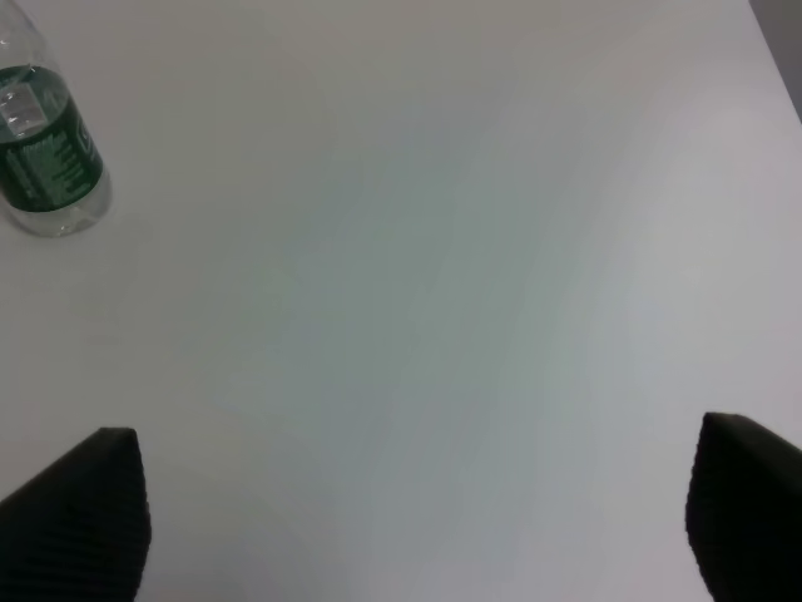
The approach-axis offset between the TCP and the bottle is 250 mm.
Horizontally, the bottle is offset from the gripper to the left.
